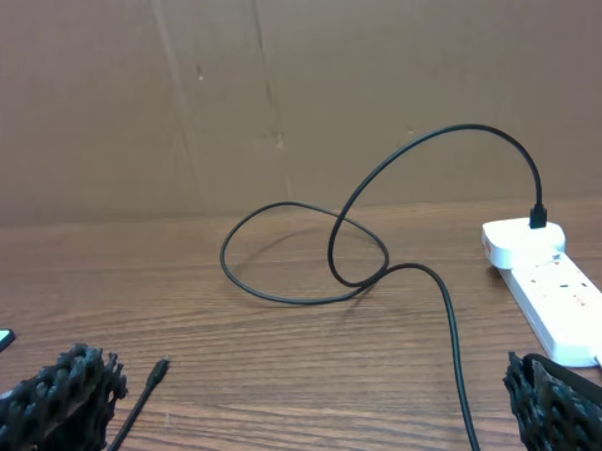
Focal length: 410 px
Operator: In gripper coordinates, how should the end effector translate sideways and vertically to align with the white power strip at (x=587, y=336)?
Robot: Move 20.0 cm to the right and 13.3 cm down.
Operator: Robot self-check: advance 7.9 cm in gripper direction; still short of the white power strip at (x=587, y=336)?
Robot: Yes
